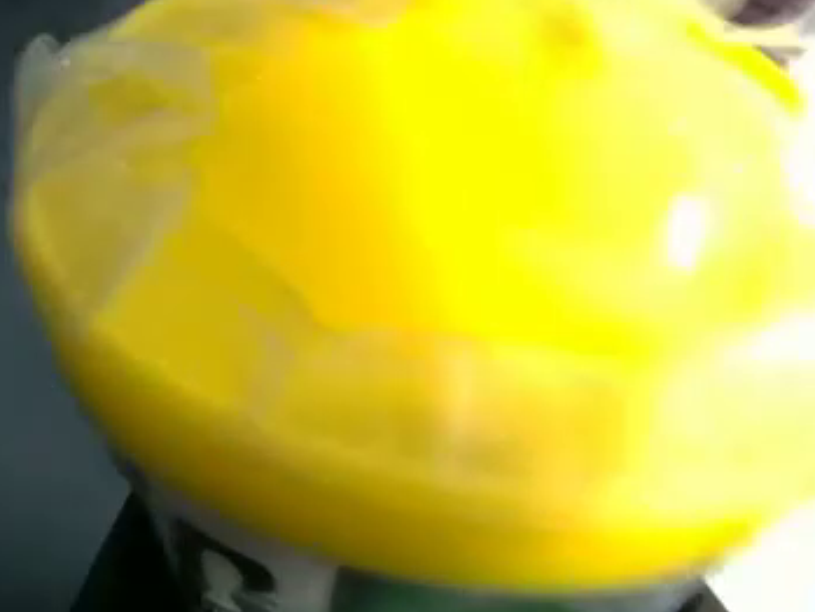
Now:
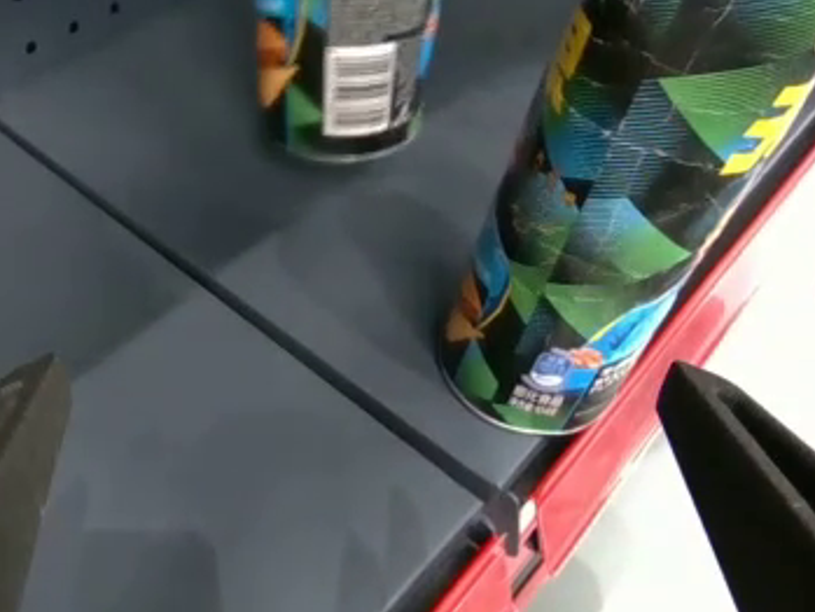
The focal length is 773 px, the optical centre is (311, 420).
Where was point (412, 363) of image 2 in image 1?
out of view
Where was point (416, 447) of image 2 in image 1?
out of view
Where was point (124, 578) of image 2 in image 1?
out of view
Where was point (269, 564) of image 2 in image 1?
out of view
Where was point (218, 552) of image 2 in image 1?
out of view
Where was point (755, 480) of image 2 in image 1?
on the gripper
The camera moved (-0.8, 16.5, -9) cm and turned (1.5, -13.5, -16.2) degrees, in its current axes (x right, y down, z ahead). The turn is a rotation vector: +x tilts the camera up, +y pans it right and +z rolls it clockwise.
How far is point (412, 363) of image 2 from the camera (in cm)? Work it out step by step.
Match in image 1: out of view, so can't triangulate
Depth: about 28.5 cm
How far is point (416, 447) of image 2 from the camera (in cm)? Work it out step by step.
Match in image 1: out of view, so can't triangulate
Depth: about 26.9 cm
